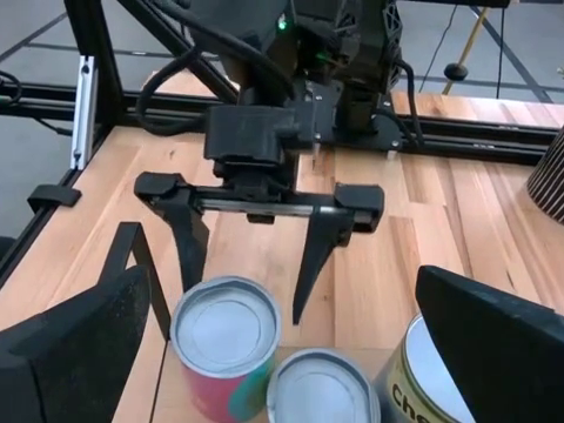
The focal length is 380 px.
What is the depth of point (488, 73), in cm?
236.9
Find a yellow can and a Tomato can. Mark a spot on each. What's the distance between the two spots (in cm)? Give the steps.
Yellow can: at (414, 383), depth: about 18.6 cm
Tomato can: at (226, 327), depth: about 22.3 cm
Gap across the image: about 9.7 cm
Depth gap = 22.3 - 18.6 = 3.7 cm
Total distance = sqrt(gap across the image^2 + depth gap^2) = sqrt(9.7^2 + 3.7^2) = 10.4 cm
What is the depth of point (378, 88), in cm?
48.7
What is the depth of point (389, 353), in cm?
34.0
